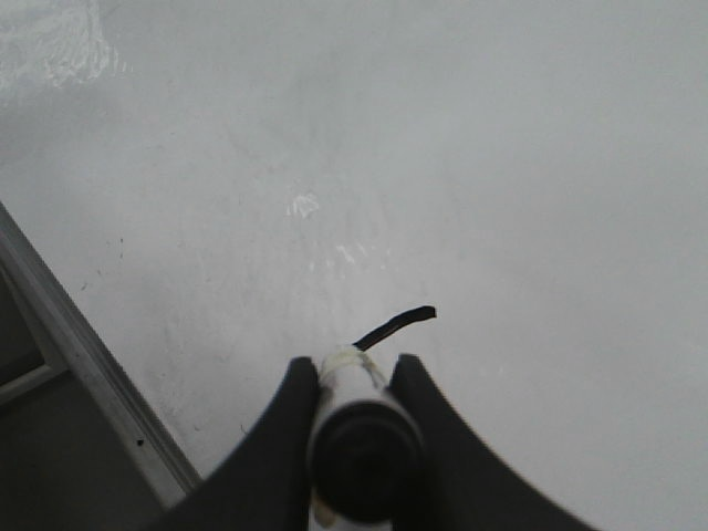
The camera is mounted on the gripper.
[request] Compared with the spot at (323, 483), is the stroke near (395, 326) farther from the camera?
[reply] Yes.
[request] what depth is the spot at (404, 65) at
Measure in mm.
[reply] That's 204 mm.
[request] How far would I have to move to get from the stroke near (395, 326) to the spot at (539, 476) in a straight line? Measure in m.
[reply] Close to 0.063 m.
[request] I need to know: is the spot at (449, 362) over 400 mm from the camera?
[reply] No.
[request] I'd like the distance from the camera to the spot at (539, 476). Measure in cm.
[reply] I'd say 16.0 cm.
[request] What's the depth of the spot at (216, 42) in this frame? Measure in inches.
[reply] The depth is 10.0 in.
